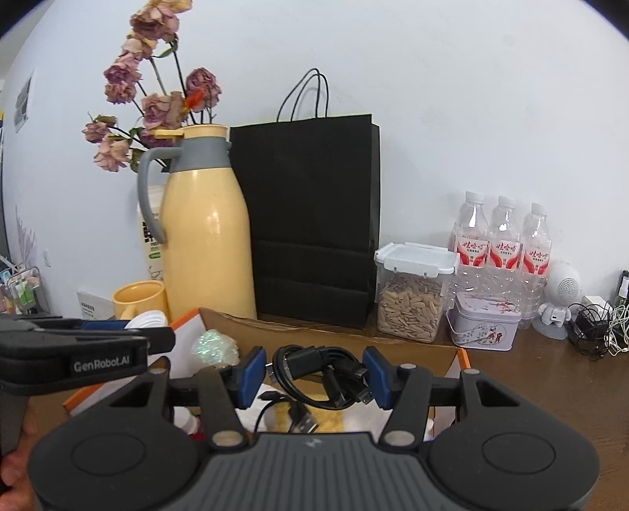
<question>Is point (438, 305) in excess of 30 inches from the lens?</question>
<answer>no</answer>
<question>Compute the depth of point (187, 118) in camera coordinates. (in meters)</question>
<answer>around 0.396 meters</answer>
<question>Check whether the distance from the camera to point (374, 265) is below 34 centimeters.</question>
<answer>no</answer>
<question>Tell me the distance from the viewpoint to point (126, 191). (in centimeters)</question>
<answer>around 69.8 centimeters</answer>
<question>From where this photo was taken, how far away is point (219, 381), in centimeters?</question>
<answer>around 8.3 centimeters</answer>
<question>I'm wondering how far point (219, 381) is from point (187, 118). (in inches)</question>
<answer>around 18.7 inches</answer>
